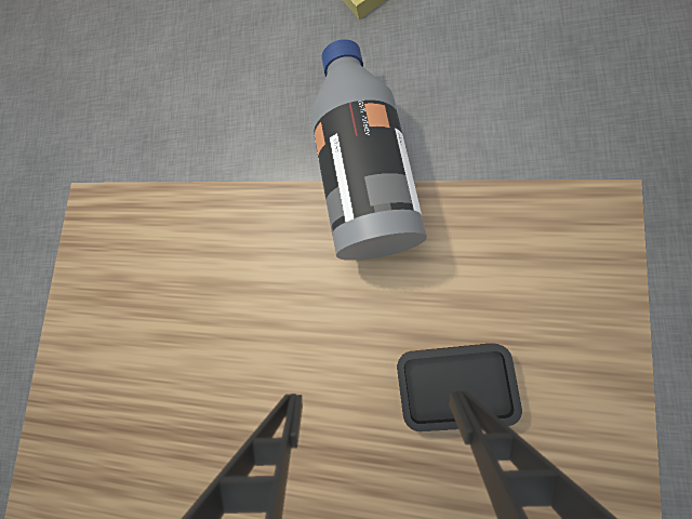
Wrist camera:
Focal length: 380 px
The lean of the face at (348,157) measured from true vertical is 78°.
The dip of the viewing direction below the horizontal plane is 75°.
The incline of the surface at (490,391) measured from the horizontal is 0°.
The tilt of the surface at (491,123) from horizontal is 0°.
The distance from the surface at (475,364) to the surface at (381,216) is 121 mm.
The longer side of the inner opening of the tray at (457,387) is 65 mm.
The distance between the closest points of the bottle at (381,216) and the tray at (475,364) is 71 mm.
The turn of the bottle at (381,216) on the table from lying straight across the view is 79°.
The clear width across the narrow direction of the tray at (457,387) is 41 mm.
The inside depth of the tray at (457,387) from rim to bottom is 9 mm.
